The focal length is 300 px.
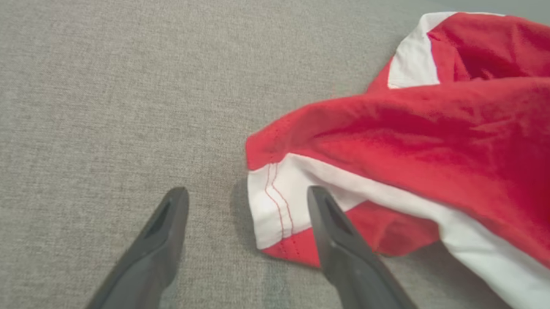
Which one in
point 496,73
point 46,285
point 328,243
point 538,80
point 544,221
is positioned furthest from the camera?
point 496,73

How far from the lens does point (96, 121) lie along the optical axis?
14.9cm

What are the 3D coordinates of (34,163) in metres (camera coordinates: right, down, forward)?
(-0.112, 0.004, 0.129)

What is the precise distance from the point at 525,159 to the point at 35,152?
23.6cm

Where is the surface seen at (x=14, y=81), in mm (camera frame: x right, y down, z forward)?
(-139, -40, 149)

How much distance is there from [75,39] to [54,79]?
0.036 m

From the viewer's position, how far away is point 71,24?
18.3 cm

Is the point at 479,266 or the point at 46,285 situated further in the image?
the point at 479,266

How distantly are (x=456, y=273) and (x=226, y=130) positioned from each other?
15.5cm

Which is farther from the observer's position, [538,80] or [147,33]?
[147,33]

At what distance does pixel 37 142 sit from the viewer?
0.441 ft

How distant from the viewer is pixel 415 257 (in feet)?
0.552

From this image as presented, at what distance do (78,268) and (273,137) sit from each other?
3.85 inches

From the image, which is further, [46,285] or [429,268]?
[429,268]

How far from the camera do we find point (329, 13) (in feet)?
0.940

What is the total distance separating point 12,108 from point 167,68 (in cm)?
8.4

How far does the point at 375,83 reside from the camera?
0.732 feet

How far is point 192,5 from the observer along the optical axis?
23.0 centimetres

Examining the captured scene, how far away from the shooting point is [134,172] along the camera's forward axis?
141 mm

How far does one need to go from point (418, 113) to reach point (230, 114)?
0.098 m

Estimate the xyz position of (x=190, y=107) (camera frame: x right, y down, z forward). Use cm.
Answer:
(-4.9, -2.7, 17.2)

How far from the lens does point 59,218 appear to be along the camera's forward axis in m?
0.121

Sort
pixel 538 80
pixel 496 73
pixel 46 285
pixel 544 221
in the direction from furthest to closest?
pixel 496 73, pixel 544 221, pixel 538 80, pixel 46 285
